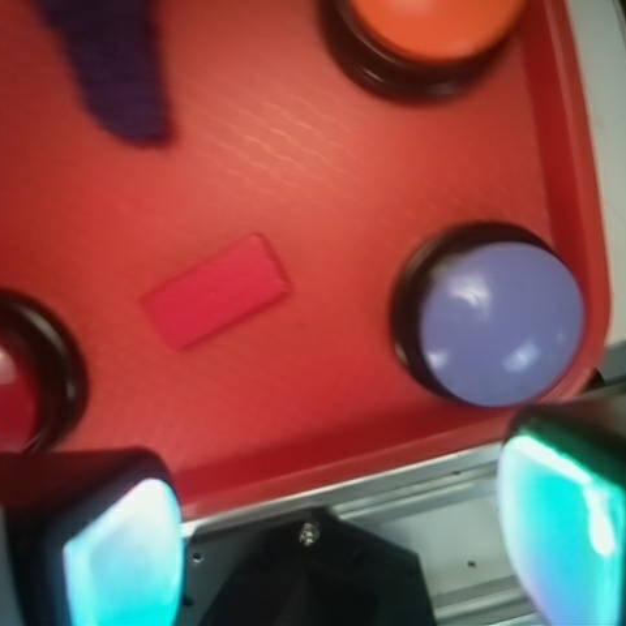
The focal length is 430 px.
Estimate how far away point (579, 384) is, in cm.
20.7
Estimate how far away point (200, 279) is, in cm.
19.3
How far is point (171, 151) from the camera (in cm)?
19.4
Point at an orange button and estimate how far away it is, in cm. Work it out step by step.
Position in the image: (429, 31)
Endpoints: (367, 31), (507, 31)
Size in pixels = 507 − 367 = 140 px
True size ≈ 5.5 cm
Distance = focal length × true size ÷ size in pixels = 430 × 5.5 ÷ 140 = 16.9 cm
